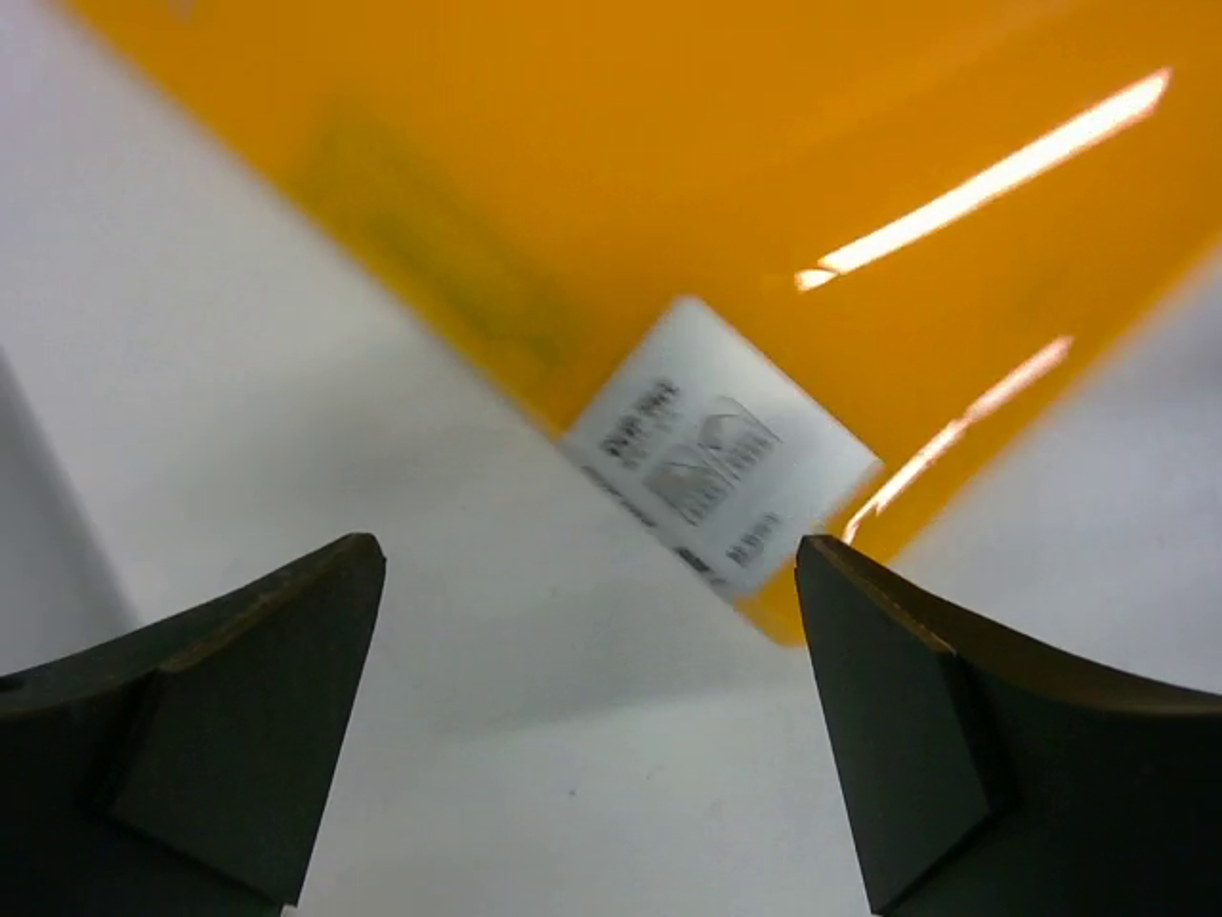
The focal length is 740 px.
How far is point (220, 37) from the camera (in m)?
0.217
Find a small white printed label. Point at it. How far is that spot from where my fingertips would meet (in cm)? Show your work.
Where the fingertips would meet: pixel (585, 540), depth: about 14.9 cm
Small white printed label: pixel (701, 438), depth: about 21.8 cm
Forward = object depth - fingertip depth = 21.8 - 14.9 = 6.9 cm
Right of the fingertips: about 3.1 cm
Down from the fingertips: about -2.3 cm
Distance = sqrt(forward^2 + right^2 + down^2) = sqrt(6.9^2 + 3.1^2 + (-2.3)^2) = 7.9 cm
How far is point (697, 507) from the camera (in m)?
0.223
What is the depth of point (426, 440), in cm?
24.0
